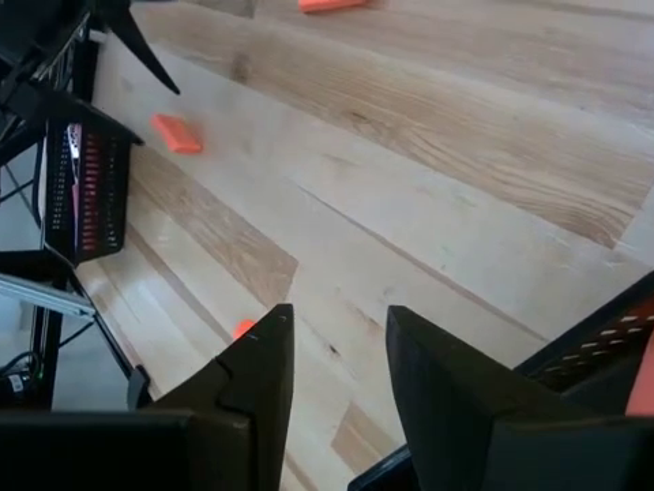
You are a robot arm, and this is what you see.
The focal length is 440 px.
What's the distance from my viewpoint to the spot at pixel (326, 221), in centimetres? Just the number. 27.0
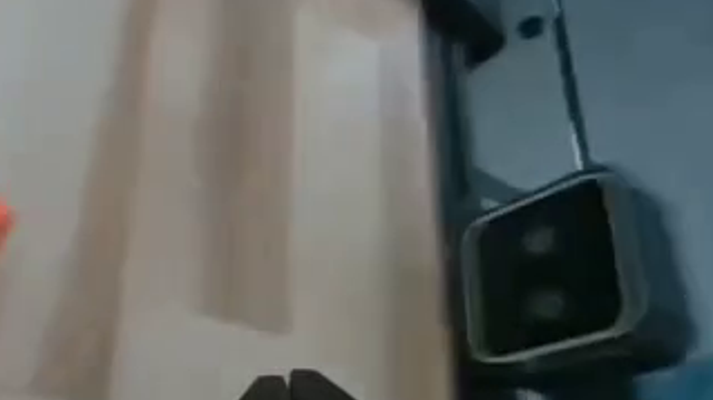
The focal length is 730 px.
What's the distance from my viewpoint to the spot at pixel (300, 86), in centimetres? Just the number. 21.3
